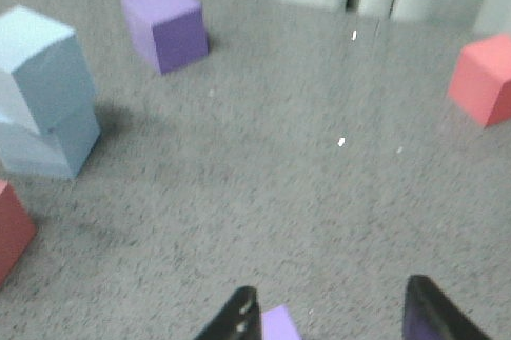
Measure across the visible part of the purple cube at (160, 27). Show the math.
Real size ≈ 8.3 cm
Edges: (131, 38), (202, 14)
Apparent size = √((202 - 131)² + (38 - 14)²) = 75 px
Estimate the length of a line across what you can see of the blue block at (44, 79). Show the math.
Real size ≈ 8.9 cm
Edges: (44, 16), (44, 134)
Apparent size = 134 - 16 = 118 px
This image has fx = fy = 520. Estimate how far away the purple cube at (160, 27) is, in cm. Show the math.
Distance from the camera = focal length × real size / apparent size = 520 × 8.3 / 75 = 57.5 cm
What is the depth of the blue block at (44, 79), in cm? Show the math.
Distance from the camera = focal length × real size / apparent size = 520 × 8.9 / 118 = 39.2 cm
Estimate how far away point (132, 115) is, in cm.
51.6
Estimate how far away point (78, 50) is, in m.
0.404
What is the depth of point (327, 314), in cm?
38.9
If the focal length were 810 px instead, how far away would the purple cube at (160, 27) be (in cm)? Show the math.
Distance from the camera = focal length × real size / apparent size = 810 × 8.3 / 75 = 89.6 cm
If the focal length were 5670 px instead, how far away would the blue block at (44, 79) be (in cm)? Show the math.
Distance from the camera = focal length × real size / apparent size = 5670 × 8.9 / 118 = 427.7 cm
